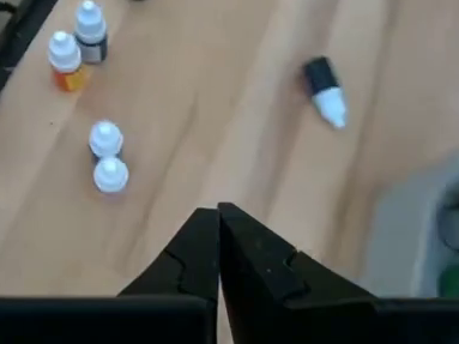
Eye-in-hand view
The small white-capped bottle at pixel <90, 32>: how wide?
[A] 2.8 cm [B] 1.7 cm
B
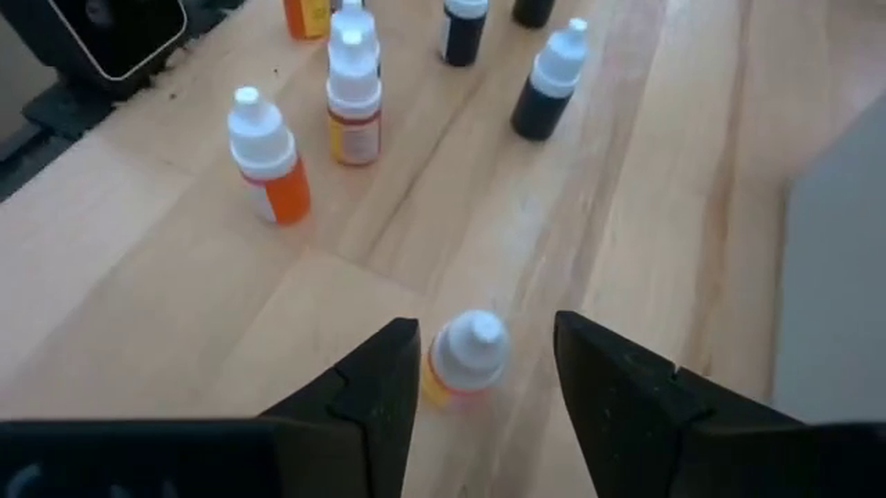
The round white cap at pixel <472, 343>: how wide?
1.7 cm
